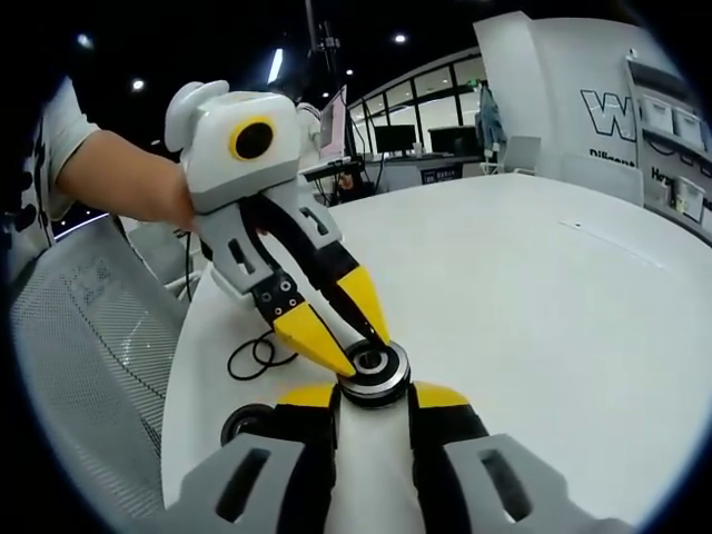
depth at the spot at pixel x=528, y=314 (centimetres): 15
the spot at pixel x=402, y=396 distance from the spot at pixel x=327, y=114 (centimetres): 91
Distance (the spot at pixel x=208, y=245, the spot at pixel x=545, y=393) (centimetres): 21
